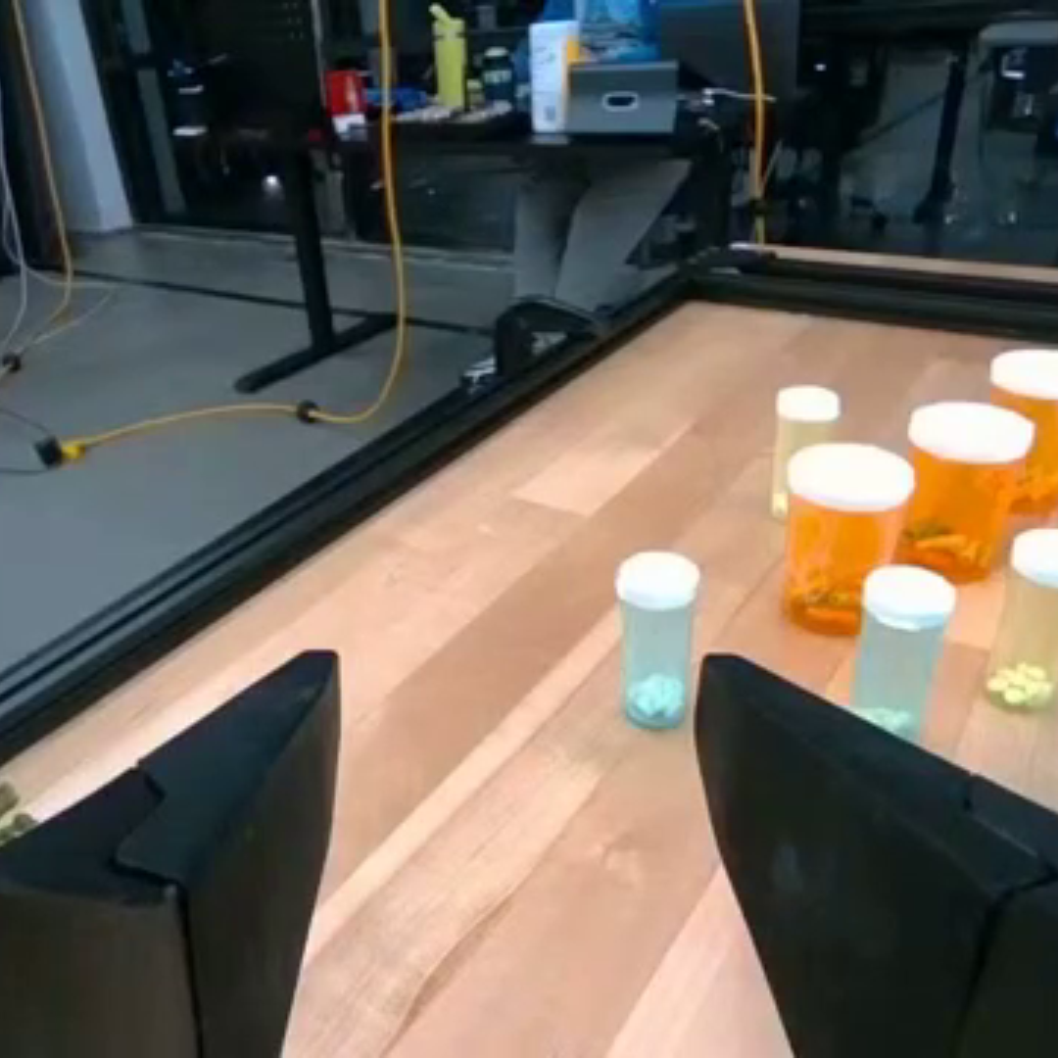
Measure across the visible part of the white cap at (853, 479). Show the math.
Actual size ≈ 4.3 cm
Edge pixels: (789, 479), (912, 479)
Size in pixels = 912 − 789 = 123 px
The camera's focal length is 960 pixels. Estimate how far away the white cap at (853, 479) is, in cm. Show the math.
Distance from the camera = focal length × actual size / size in pixels = 960 × 4.3 / 123 = 33.6 cm
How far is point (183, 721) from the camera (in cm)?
36.1
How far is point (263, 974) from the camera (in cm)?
7.9
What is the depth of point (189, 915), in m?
0.062
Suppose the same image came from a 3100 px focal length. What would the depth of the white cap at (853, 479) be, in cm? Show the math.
Distance from the camera = focal length × actual size / size in pixels = 3100 × 4.3 / 123 = 108.4 cm
